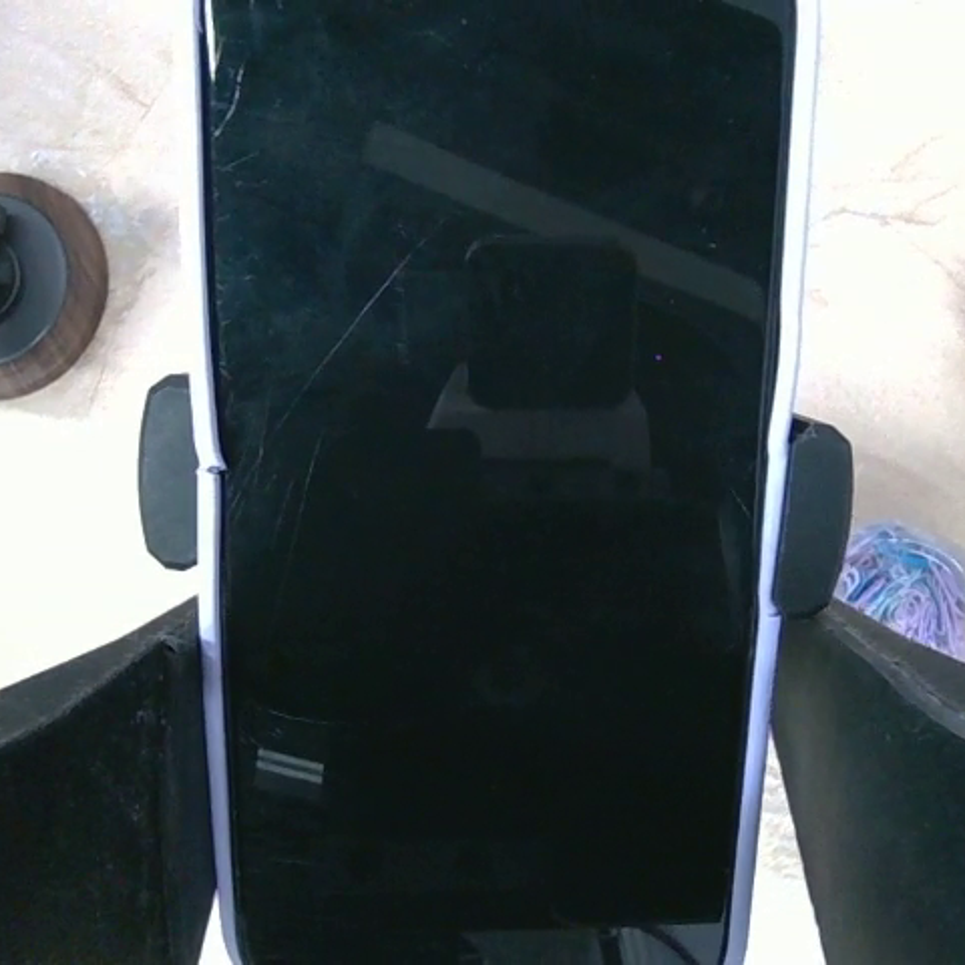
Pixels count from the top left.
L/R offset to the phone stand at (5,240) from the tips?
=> Should be 0.203m left.
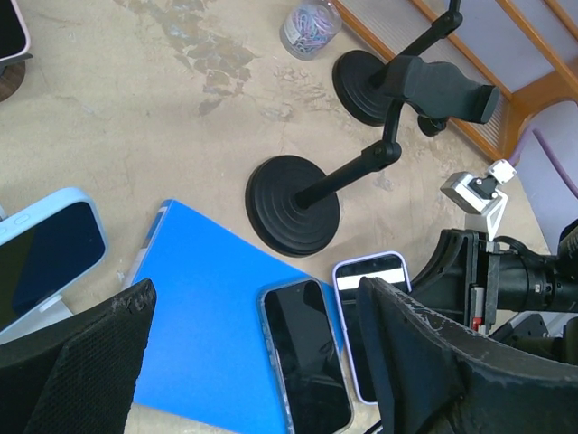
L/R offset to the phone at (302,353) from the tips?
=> Should be 0.026m right.
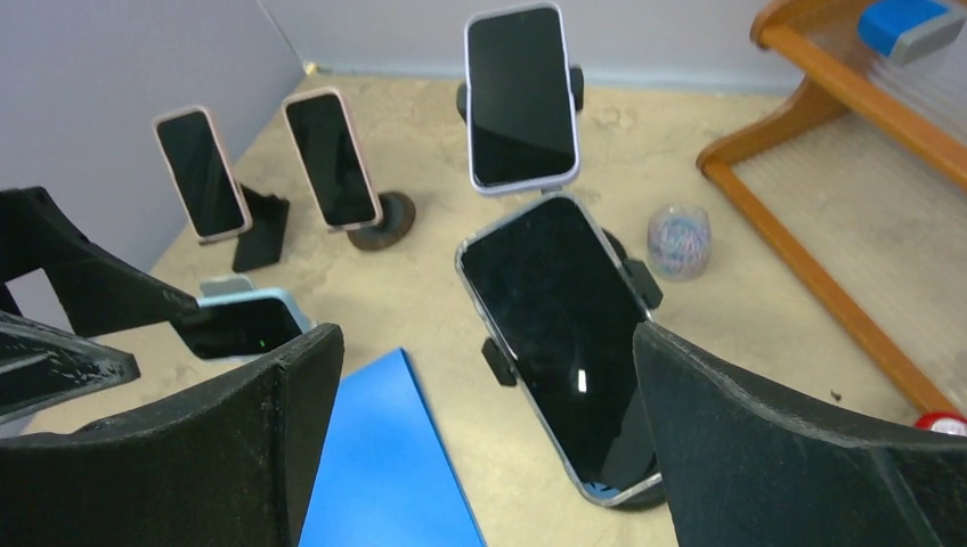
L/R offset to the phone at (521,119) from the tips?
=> Should be 0.022m right.
